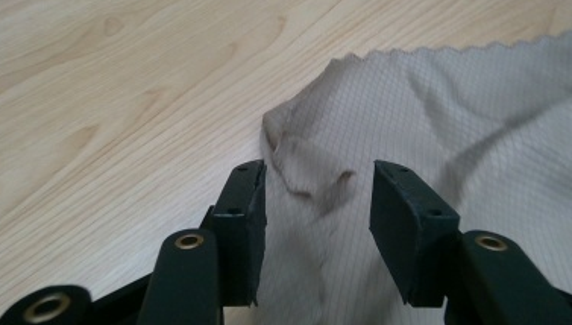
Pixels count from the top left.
* **lens-to-spot at [498, 269] distance:** 5.7 centimeters
* **estimated depth of the spot at [49, 46]:** 18.5 centimeters
* **camera-to-spot at [439, 25] distance:** 18.7 centimeters
* **estimated 3D distance, the spot at [14, 12] to the spot at [246, 266]:** 22.7 centimeters
* **camera depth of the spot at [14, 12]:** 19.8 centimeters
